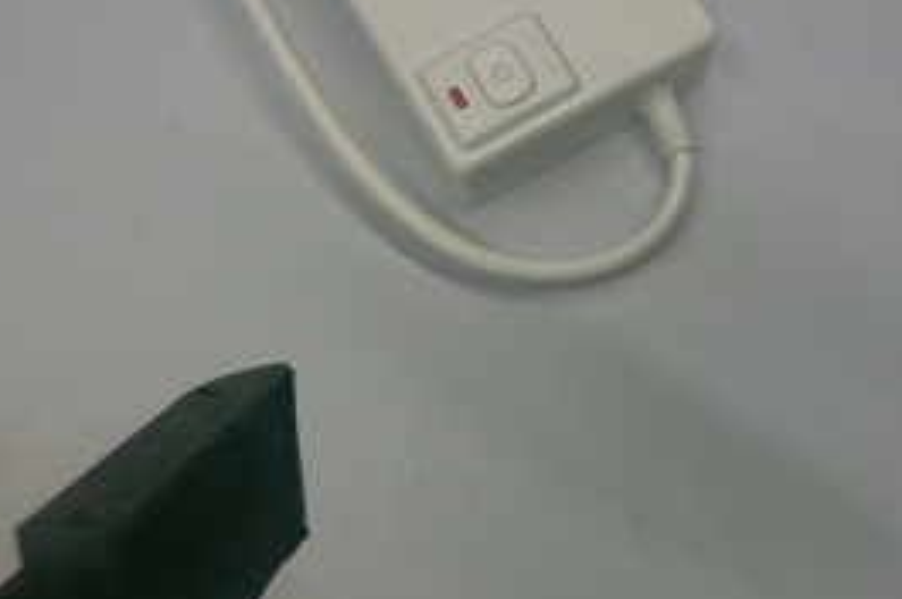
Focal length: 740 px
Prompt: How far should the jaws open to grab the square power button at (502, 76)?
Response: approximately 1.4 inches

